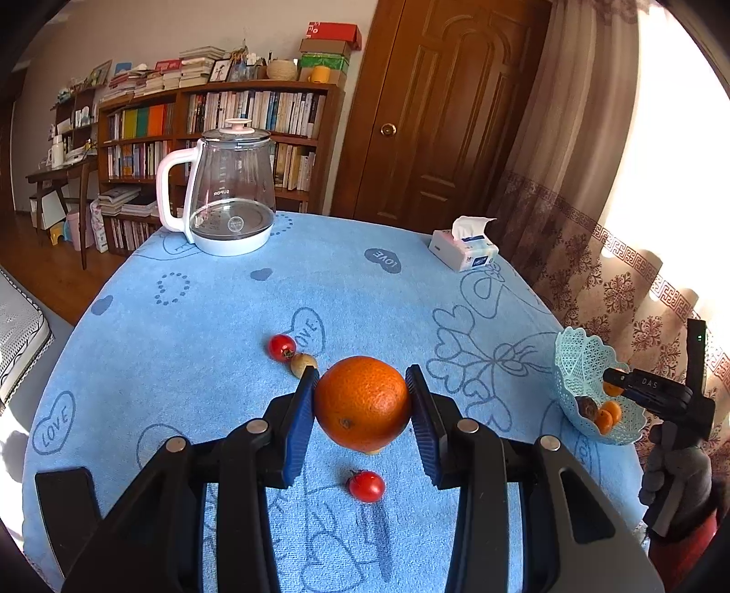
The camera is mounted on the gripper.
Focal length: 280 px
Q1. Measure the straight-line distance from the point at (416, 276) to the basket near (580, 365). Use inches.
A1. Roughly 12.9 inches.

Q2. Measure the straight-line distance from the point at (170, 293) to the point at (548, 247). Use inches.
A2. Roughly 47.7 inches.

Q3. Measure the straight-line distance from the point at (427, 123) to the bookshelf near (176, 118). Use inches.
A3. Roughly 50.6 inches.

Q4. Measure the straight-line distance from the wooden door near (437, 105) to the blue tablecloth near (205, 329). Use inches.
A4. Roughly 54.2 inches.

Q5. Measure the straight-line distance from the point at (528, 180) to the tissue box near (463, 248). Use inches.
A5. Roughly 28.6 inches.

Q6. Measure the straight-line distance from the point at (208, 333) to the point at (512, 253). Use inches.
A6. Roughly 44.1 inches.

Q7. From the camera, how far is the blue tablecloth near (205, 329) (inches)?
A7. Somewhere near 11.0 inches.

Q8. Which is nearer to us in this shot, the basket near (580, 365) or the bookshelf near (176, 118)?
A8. The basket is nearer the lens.

